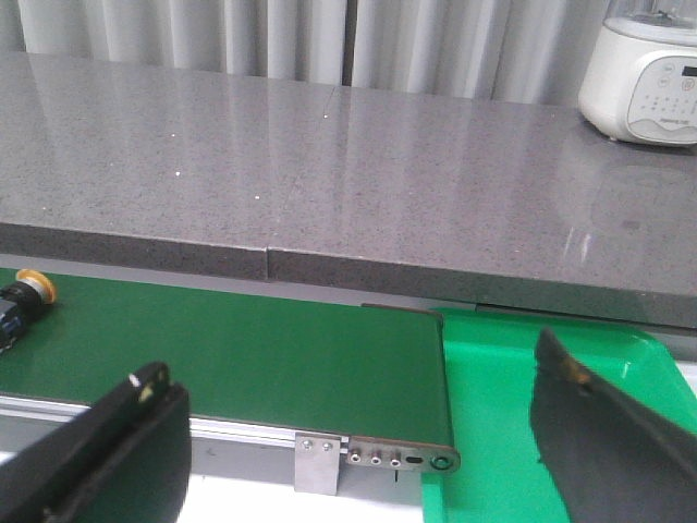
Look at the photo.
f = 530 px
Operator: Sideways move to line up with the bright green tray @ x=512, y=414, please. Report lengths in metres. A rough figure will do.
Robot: Right: 0.15 m
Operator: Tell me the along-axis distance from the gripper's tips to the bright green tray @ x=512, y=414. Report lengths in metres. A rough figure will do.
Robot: 0.33 m
